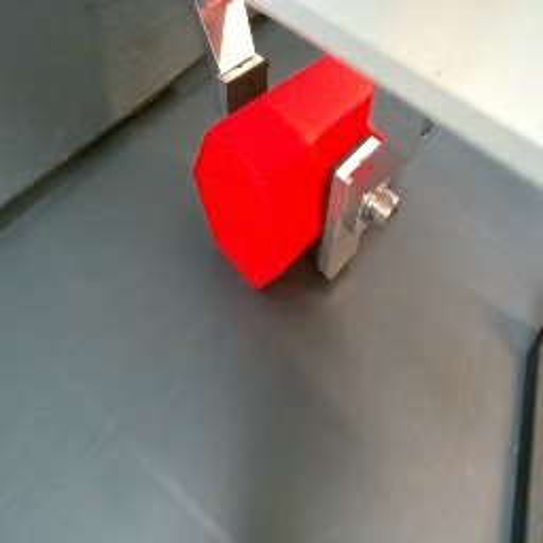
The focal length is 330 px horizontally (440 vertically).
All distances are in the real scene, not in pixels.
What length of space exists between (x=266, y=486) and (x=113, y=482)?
4.7 cm

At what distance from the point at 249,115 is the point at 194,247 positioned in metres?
0.05

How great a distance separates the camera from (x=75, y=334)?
12.3 centimetres

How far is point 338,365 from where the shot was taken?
122 millimetres

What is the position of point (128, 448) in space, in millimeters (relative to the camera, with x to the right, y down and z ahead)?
(-44, 42, 105)

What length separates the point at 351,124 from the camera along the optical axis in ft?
0.44

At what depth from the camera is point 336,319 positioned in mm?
132

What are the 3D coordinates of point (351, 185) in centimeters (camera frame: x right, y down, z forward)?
(2.9, -2.2, 11.1)

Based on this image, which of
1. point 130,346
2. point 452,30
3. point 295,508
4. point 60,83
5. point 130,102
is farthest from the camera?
point 130,102

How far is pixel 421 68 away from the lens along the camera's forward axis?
63mm

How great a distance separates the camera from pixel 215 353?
12.3cm

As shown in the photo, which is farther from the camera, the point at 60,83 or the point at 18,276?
the point at 60,83

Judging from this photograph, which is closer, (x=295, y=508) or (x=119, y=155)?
(x=295, y=508)

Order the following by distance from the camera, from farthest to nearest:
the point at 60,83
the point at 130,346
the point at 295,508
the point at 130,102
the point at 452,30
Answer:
1. the point at 130,102
2. the point at 60,83
3. the point at 130,346
4. the point at 295,508
5. the point at 452,30

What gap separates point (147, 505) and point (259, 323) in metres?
0.06

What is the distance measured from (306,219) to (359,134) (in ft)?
0.12

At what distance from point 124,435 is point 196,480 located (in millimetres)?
26

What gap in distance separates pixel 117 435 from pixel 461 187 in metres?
0.18

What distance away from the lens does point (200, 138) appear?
0.18 m

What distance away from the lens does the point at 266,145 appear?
0.381 ft

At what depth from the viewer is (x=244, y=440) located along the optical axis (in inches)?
4.26

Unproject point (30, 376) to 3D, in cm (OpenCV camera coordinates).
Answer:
(-8.2, 2.7, 11.5)

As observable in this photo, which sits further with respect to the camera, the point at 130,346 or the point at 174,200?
the point at 174,200
